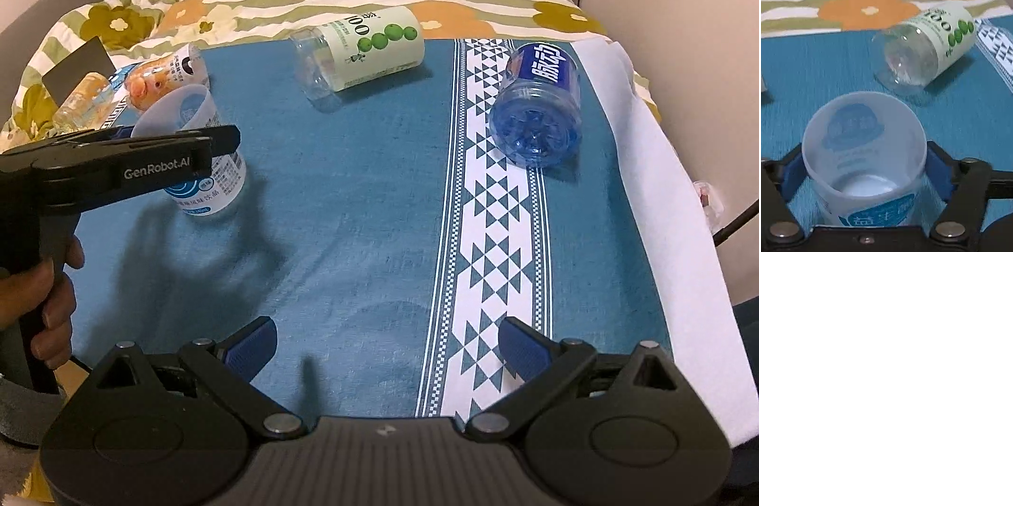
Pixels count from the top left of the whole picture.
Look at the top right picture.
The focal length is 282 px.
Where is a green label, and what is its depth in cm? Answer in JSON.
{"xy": [952, 33], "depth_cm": 24.8}
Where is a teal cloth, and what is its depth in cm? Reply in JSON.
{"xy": [805, 64], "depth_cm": 29.2}
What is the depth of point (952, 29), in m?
0.25
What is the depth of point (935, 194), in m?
0.18
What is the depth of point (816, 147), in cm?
13.8
